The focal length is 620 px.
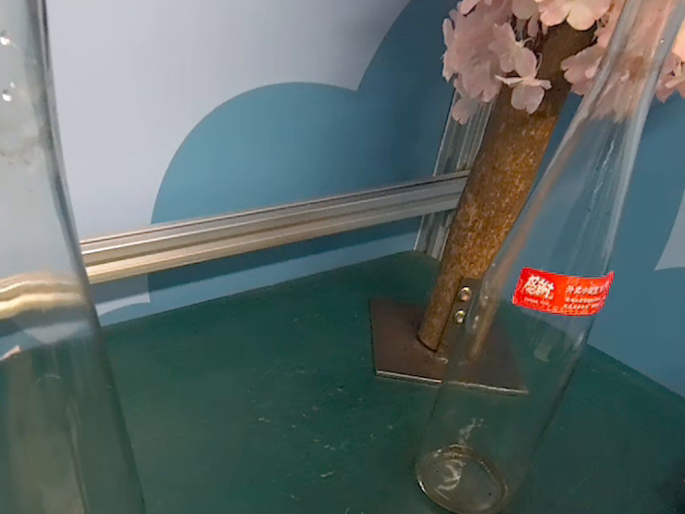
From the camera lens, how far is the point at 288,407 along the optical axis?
517 mm

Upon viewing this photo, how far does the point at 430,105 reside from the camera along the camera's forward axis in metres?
0.82

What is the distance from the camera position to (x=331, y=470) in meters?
0.46

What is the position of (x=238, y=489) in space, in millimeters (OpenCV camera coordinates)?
(-75, 157, 420)

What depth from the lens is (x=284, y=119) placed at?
674mm

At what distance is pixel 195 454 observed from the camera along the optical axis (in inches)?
17.38

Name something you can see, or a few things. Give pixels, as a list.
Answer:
- clear glass bottle (39, 426)

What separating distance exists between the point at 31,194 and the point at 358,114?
623 millimetres

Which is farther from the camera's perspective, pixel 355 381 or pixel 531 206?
pixel 355 381

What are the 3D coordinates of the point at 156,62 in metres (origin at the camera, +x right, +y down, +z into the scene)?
(-0.164, -0.150, 0.557)

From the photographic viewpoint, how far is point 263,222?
63.5 cm

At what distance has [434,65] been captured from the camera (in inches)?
31.48

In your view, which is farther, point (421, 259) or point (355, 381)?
point (421, 259)

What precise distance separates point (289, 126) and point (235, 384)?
27.4cm

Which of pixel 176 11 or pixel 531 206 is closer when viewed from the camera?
pixel 531 206

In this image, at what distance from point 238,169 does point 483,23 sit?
252 millimetres

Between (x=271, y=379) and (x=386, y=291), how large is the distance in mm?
232

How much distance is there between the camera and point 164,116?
1.898 feet
